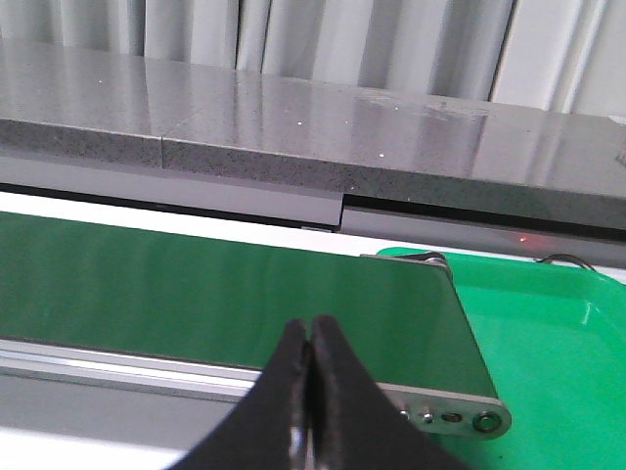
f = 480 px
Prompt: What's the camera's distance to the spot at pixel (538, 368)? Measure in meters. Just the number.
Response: 0.377

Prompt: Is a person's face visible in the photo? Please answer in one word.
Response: No

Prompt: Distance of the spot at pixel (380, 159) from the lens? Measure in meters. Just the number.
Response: 0.545

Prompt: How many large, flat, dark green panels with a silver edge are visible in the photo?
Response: One

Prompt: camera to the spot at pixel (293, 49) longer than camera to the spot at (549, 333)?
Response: yep

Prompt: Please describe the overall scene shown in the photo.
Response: A wide, dark green surface with a silver front edge occupies the middle of the view, with a brighter green area to its right. Behind it is a speckled grey, stone-like slab, with pale vertical panels in the background. A dark, blurred, pointed shape rises from the bottom centre.

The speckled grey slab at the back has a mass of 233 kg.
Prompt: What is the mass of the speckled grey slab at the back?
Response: 233 kg

